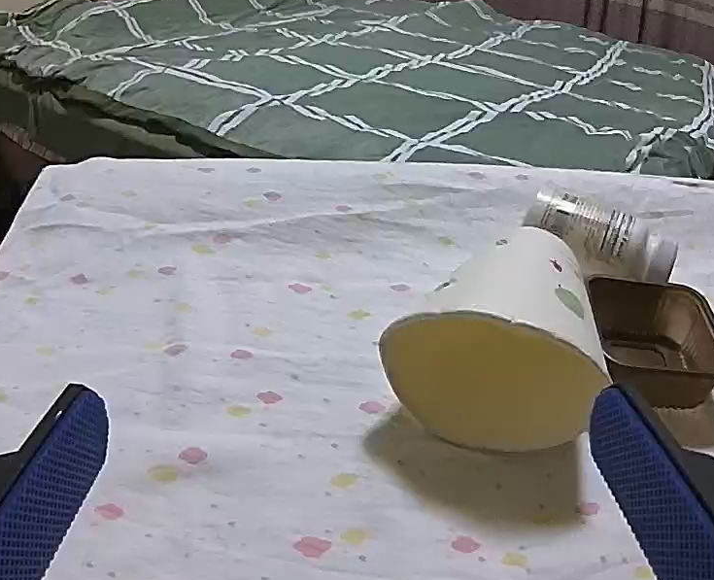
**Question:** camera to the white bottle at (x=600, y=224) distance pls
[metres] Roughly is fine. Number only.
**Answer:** 0.29

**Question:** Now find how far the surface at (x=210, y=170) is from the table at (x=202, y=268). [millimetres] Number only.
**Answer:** 86

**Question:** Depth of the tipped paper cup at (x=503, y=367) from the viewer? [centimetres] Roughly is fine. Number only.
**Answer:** 20

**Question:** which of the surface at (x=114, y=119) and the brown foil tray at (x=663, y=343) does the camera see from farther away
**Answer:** surface at (x=114, y=119)

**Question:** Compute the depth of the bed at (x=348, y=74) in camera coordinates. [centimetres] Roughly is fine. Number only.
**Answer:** 129

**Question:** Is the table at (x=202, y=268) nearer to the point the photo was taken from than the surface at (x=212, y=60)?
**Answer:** yes

